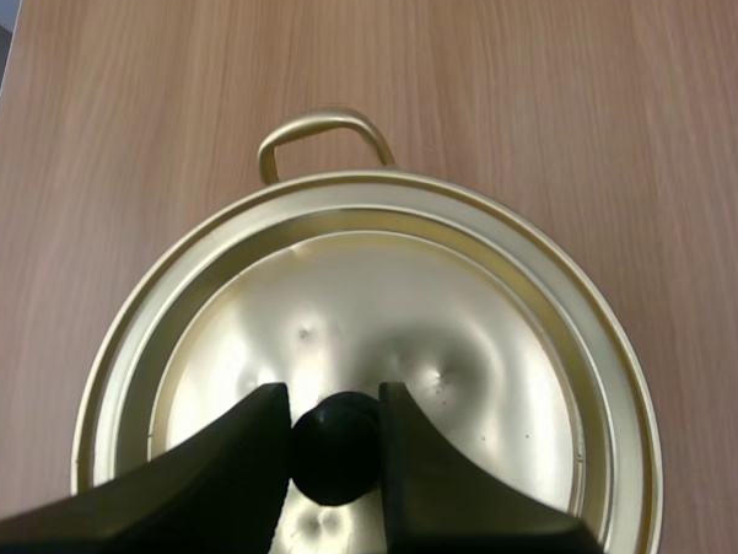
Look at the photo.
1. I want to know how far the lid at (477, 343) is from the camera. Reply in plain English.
About 5.5 in from the camera.
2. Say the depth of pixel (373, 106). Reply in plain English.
It's 11.1 in away.
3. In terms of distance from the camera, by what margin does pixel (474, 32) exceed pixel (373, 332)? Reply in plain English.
Depth difference is 5.3 in.
